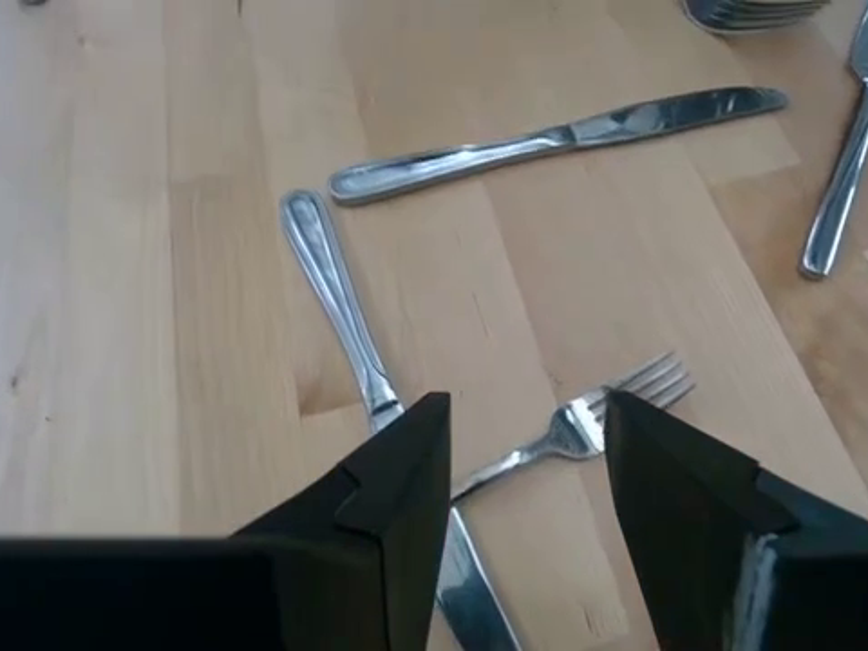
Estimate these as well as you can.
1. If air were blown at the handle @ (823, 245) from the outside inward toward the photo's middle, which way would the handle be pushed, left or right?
Left.
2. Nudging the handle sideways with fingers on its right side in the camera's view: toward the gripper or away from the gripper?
Toward the gripper.
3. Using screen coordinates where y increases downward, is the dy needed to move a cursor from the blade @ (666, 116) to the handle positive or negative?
Positive.
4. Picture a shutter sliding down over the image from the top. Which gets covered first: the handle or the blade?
The blade.
